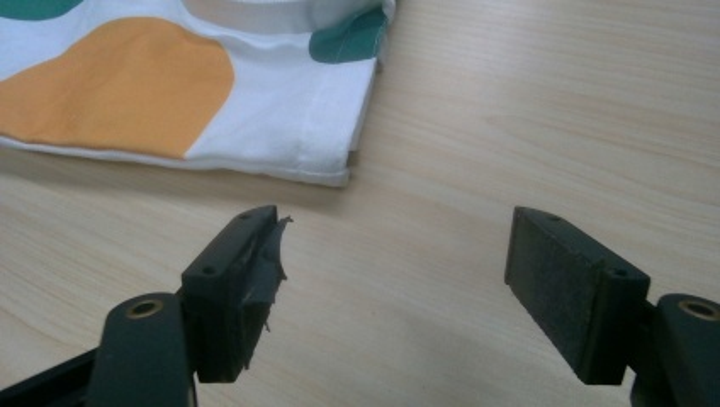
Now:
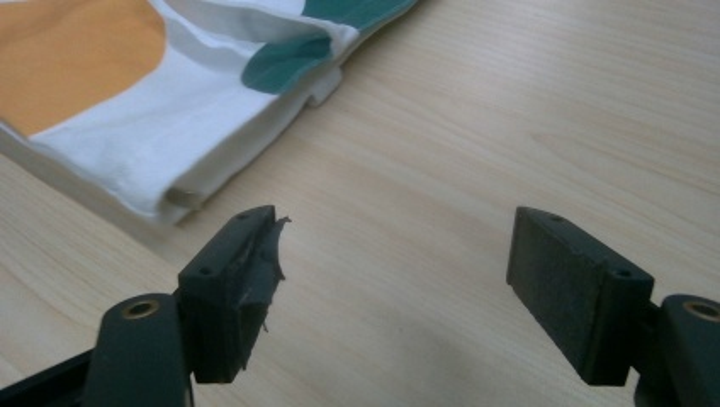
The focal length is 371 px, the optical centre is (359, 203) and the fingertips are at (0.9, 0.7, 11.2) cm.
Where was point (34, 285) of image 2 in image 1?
[17, 315]
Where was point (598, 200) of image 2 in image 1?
[554, 172]
